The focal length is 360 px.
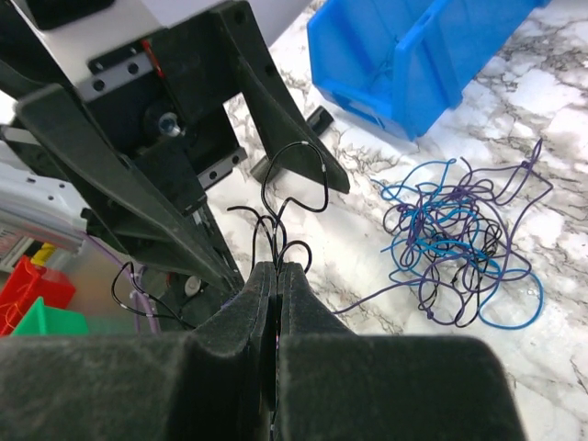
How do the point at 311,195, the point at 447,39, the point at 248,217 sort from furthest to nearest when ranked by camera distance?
the point at 248,217
the point at 311,195
the point at 447,39

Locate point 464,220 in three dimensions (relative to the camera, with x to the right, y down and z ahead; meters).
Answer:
(0.150, -0.001, 0.321)

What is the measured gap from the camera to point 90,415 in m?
0.03

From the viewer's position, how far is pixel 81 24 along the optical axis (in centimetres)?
17.5

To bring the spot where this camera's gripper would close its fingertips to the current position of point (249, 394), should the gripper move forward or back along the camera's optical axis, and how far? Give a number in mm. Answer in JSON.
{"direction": "back", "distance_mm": 94}

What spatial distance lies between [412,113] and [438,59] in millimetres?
51

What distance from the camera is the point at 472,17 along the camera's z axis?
1.063 feet

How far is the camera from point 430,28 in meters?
0.30

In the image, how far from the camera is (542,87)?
1.087ft

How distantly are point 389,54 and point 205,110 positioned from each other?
33.3 centimetres

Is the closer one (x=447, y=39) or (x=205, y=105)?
(x=205, y=105)

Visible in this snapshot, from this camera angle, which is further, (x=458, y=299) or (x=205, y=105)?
(x=458, y=299)

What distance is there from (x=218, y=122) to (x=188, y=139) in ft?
0.08

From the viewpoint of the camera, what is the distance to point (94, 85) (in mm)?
182

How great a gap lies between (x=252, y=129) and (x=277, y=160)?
0.35m

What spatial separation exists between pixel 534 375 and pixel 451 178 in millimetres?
179

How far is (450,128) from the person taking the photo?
1.212 ft

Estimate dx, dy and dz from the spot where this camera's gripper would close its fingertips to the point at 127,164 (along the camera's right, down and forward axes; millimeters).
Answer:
(-75, -47, 23)

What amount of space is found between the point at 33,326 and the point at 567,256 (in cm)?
66.5

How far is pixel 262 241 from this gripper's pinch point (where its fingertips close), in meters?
0.31

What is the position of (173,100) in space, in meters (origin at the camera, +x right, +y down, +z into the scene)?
(-0.071, -0.070, 0.206)

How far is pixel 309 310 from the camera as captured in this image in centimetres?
9.1

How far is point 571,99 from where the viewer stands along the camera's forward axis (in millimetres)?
313

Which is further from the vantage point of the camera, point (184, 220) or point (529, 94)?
point (529, 94)

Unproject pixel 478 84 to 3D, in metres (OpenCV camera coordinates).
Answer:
(0.189, -0.144, 0.372)

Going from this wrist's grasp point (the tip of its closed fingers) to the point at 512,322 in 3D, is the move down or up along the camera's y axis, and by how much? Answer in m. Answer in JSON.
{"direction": "down", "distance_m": 0.056}

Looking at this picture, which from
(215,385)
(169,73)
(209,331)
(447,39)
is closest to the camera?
(215,385)
